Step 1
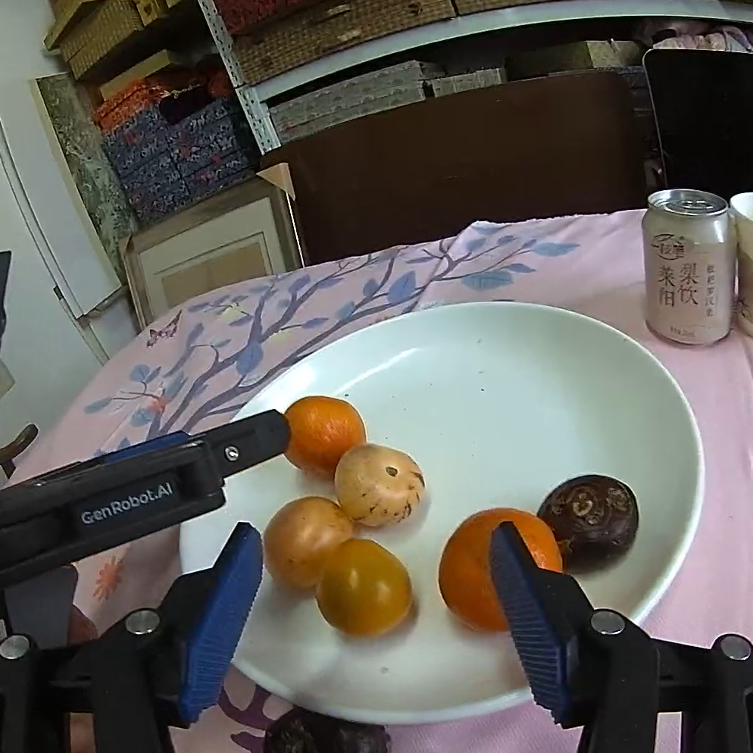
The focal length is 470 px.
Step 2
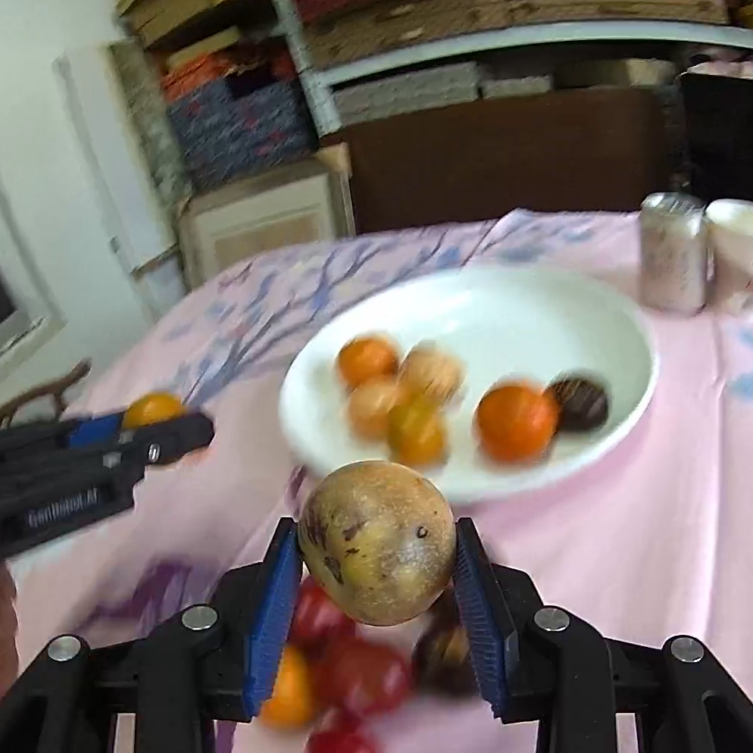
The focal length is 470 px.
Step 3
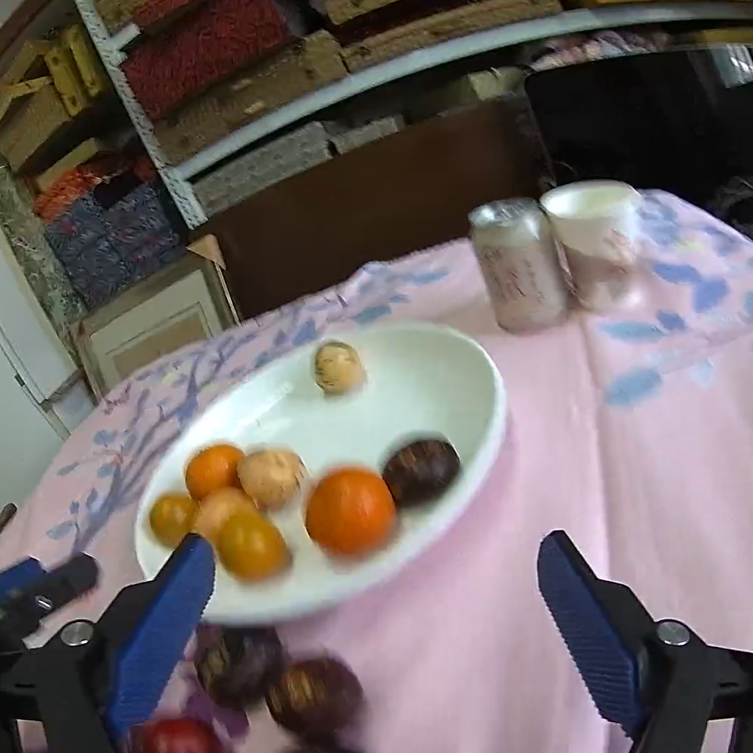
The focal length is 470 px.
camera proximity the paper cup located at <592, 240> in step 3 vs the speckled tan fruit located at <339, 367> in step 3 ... the paper cup
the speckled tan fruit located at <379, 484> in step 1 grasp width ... 4.1 cm
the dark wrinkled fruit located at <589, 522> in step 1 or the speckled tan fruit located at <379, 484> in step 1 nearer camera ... the dark wrinkled fruit
